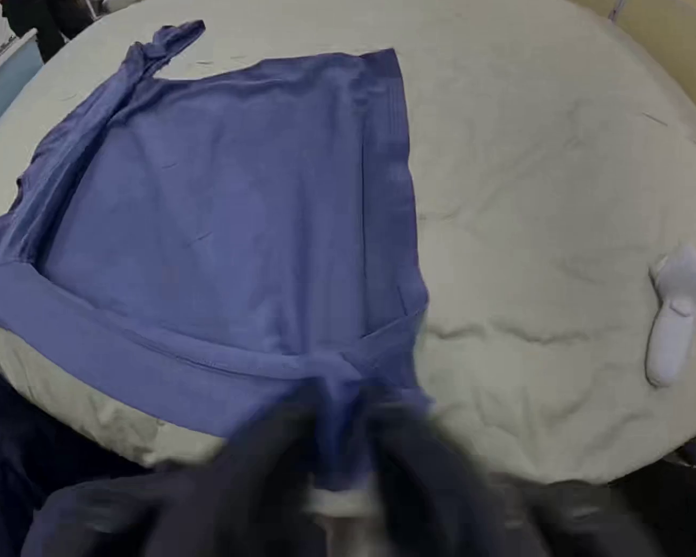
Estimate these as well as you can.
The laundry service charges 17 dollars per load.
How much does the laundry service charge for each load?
17 dollars
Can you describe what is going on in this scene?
A blue piece of fabric is spread out on a rounded surface with a pale, wrinkled cover, and some of its edges are folded over. Blurry dark gripper parts reach in from the bottom of the view. A small white object rests near the right side.
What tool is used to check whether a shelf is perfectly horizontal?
A spirit level
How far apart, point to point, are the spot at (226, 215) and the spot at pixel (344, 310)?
About 11.9 centimeters, straight-line.
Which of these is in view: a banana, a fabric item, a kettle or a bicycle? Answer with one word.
Fabric
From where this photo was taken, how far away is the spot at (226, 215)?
It's about 22.1 centimeters away.
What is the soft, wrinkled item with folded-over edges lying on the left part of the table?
A blue piece of cloth or clothing
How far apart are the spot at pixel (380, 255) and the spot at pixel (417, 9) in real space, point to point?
About 48.0 centimeters apart.
